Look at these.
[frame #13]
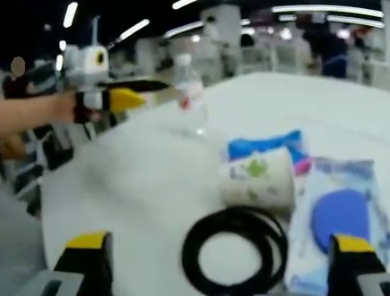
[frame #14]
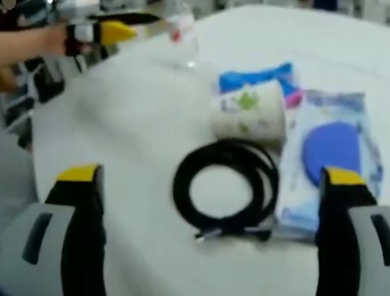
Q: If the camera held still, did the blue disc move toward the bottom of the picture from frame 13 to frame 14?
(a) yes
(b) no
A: (b)
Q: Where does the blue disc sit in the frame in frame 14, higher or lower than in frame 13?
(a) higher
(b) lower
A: (a)
